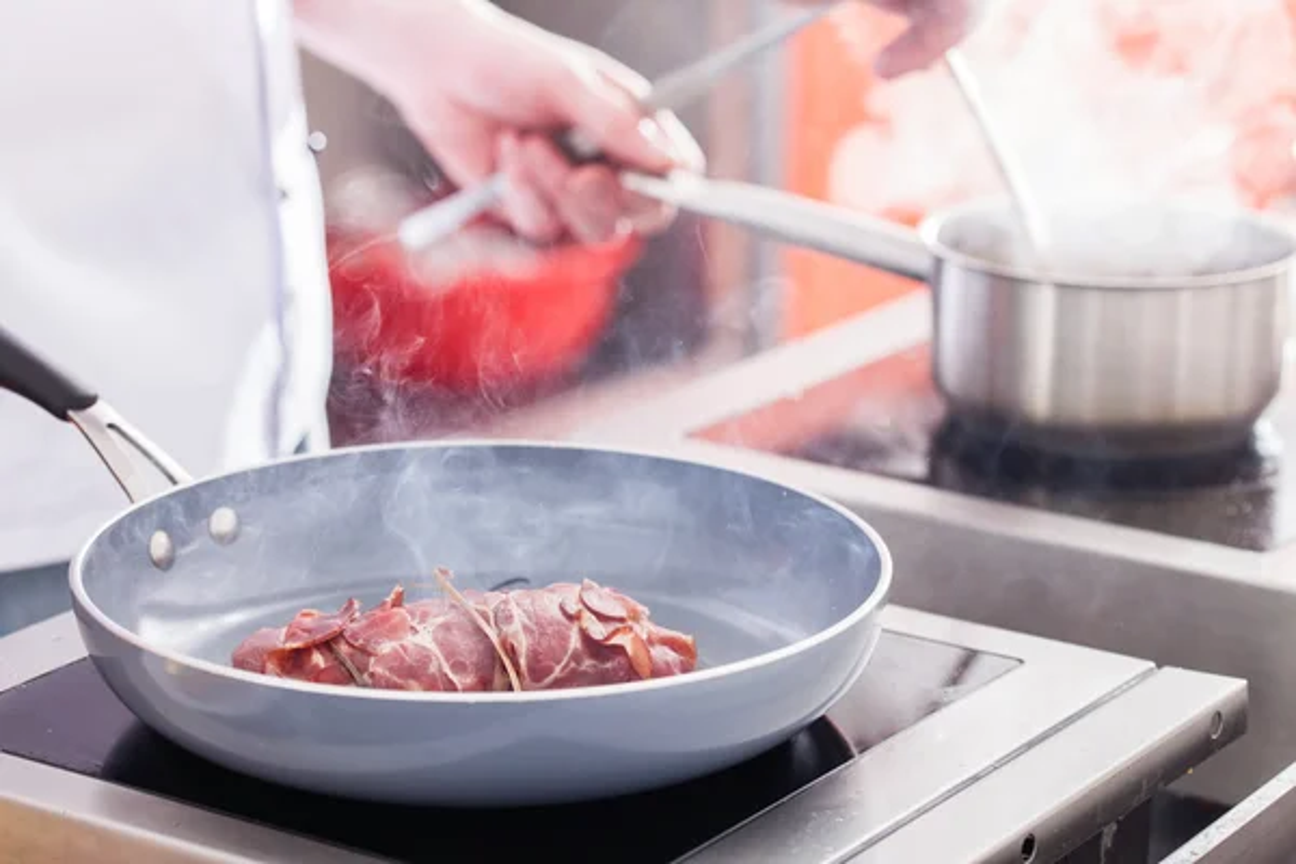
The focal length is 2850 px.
[request] how long the red raw meat at <463, 644> is?
[reply] It's about 15.4 cm long.
[request] How far does the pan rim at <491, 698> extend at its longest?
[reply] Best guess, 26.9 cm.
[request] Tell which is farther away: the kitchen utensil at <1076, 329> or the pan rim at <491, 698>.
[reply] The more distant is the kitchen utensil.
